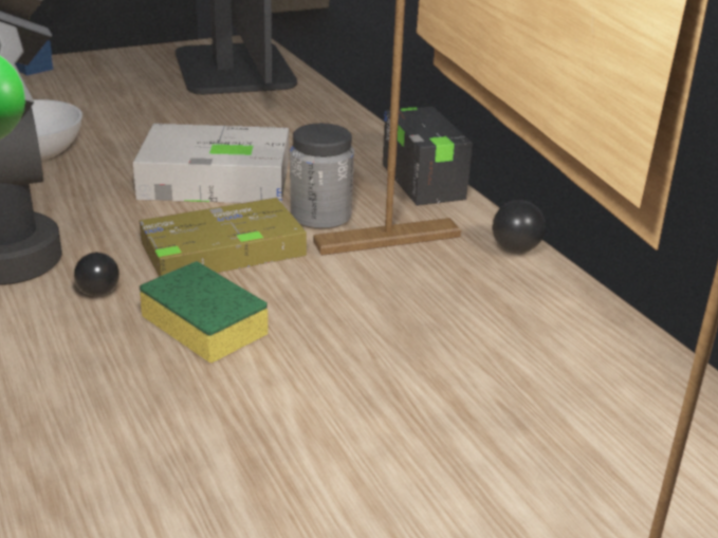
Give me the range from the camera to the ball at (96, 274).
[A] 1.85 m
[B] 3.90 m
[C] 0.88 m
C
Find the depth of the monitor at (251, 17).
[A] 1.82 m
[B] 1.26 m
B
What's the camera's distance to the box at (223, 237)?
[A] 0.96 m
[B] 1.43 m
A
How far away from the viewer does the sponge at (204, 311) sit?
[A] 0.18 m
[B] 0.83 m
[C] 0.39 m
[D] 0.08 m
B
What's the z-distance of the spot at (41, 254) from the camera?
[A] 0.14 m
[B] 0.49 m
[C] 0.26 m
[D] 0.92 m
D
